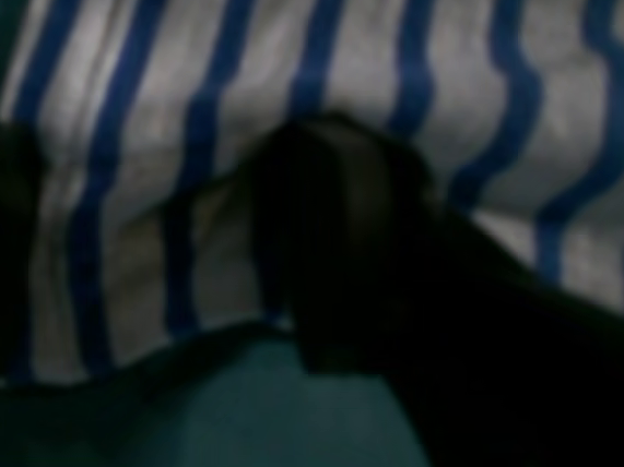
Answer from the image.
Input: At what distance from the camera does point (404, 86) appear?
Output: 11 centimeters
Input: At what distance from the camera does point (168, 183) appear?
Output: 10 centimeters
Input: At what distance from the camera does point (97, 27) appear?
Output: 10 centimeters
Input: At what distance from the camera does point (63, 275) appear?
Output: 10 centimeters
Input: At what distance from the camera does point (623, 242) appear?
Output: 13 centimeters
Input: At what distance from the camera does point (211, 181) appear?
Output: 10 centimeters
